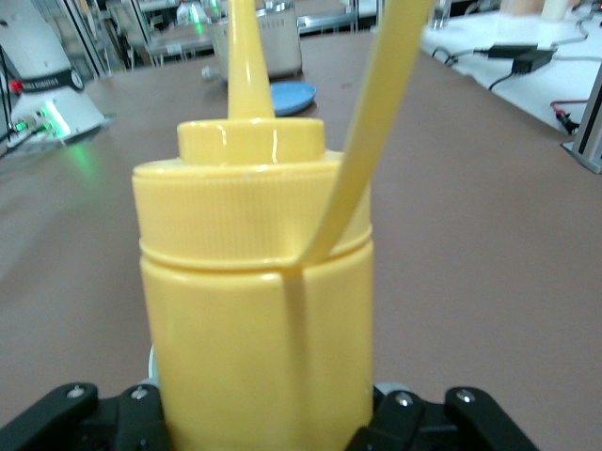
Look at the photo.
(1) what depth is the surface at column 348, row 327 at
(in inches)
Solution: 3.4 in.
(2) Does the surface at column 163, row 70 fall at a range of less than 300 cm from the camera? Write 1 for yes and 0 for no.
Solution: 1
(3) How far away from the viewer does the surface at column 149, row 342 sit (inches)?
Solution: 14.4 in.
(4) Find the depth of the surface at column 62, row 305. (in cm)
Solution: 42.4 cm.
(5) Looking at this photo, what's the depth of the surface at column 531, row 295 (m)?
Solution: 0.348 m.
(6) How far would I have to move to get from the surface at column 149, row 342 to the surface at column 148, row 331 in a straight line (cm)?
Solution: 1.5 cm.
